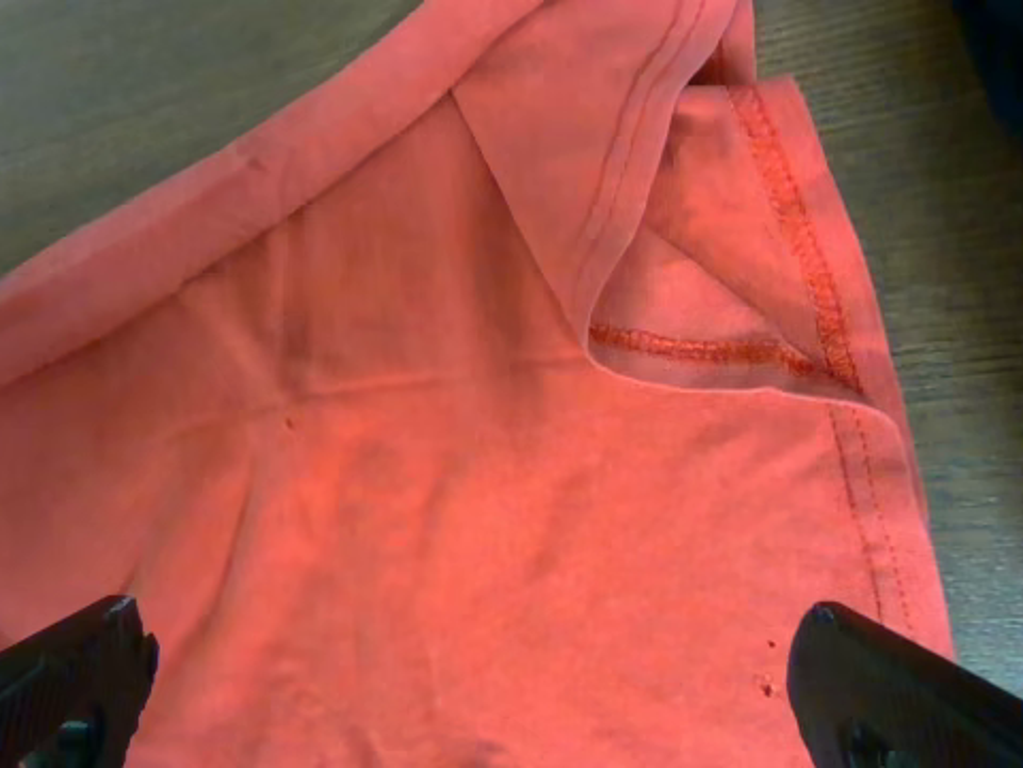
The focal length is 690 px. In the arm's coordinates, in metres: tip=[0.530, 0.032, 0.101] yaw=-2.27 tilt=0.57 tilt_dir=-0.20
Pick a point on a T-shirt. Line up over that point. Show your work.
T-shirt: at (429, 402)
Going straight down, the gripper lands at: (578, 533)
Error right in the picture ≈ -0.044 m
Error up in the picture ≈ 0.036 m
Picture right, in the arm's axes = (cos(yaw), sin(yaw)) = (cos(-2.27), sin(-2.27)) = (-0.644, -0.765)
Picture up, in the arm's axes = (-sin(yaw), cos(yaw)) = (0.765, -0.644)
Move = error right × picture right + error up × picture up = -0.044 × (-0.644, -0.765) + 0.036 × (0.765, -0.644) = (0.056, 0.010) m
Target = tip + move = (0.530, 0.032) + (0.056, 0.010) = (0.586, 0.042) m
Distance to move = √(0.056² + 0.010²) = 0.057 m
Lined up to begin with (within 0.02 m)? 0.057 ≥ 0.02, so no
